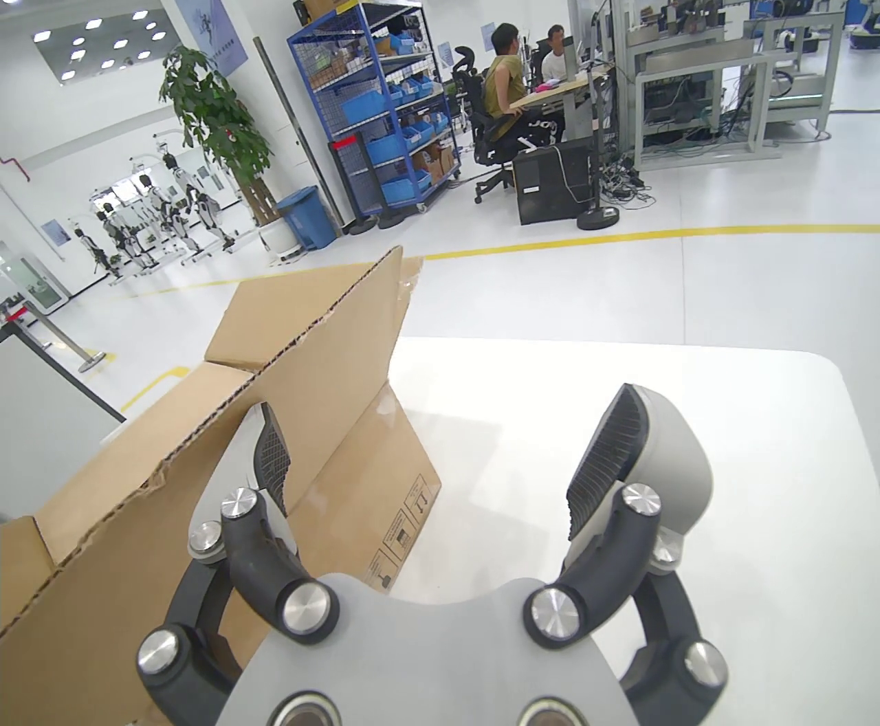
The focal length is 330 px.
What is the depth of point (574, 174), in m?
2.122
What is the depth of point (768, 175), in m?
1.818
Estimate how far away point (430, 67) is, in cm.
350.0
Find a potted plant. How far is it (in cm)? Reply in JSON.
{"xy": [207, 103], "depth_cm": 271.3}
